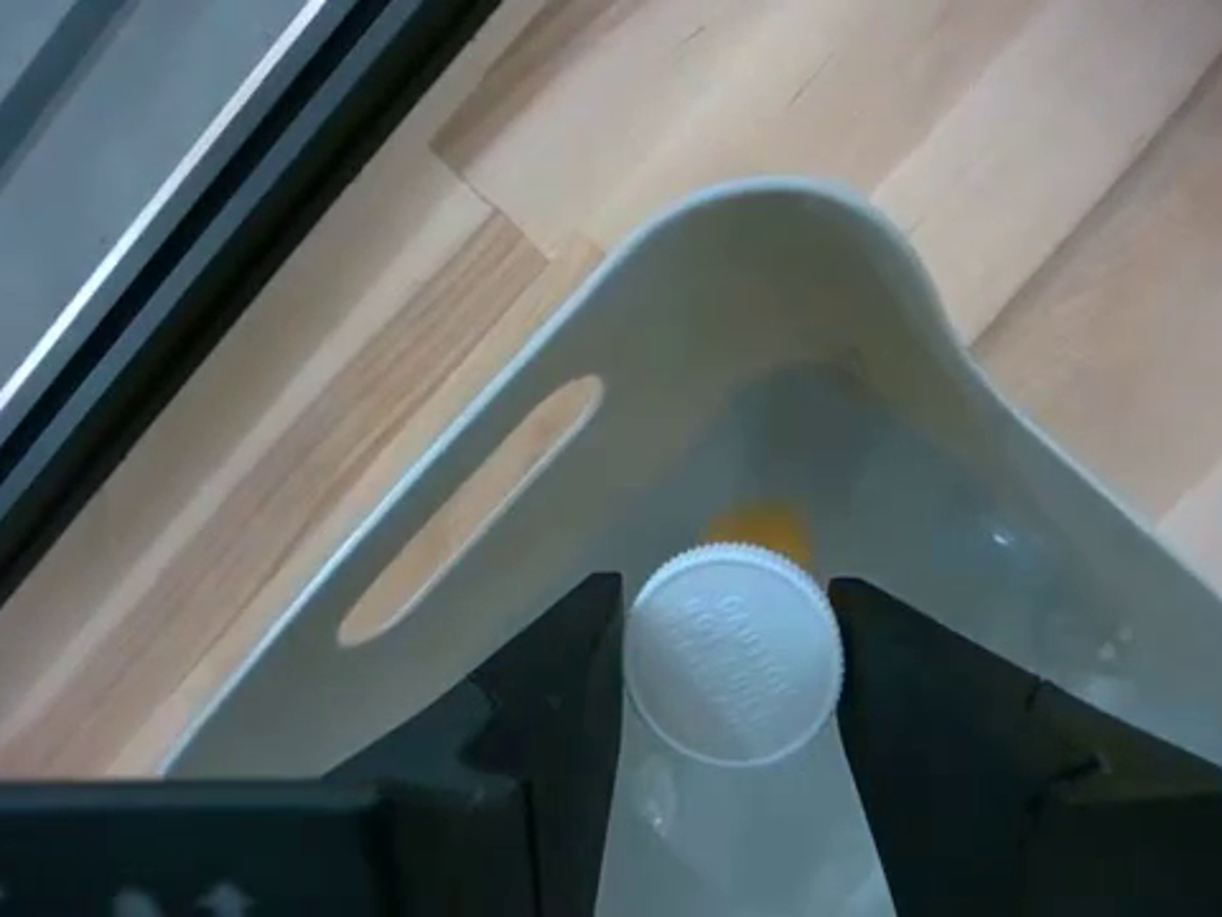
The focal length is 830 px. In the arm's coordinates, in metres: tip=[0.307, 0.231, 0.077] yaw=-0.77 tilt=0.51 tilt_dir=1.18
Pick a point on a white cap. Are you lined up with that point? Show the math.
White cap: pixel (739, 668)
Where the gripper would land: (730, 610)
Error right in the image ≈ 0.003 m
Error up in the image ≈ -0.007 m
Image right, in the arm's axes = (cos(yaw), sin(yaw)) = (cos(-0.77), sin(-0.77)) = (0.718, -0.696)
Image up, in the arm's axes = (-sin(yaw), cos(yaw)) = (0.696, 0.718)
Move = error right × image right + error up × image up = 0.003 × (0.718, -0.696) + (-0.007) × (0.696, 0.718) = (-0.003, -0.007) m
Target = tip + move = (0.307, 0.231) + (-0.003, -0.007) = (0.304, 0.224) m
Distance to move = √((-0.003)² + (-0.007)²) = 0.008 m
Lined up (within 0.02 m)? 0.008 < 0.02, so yes
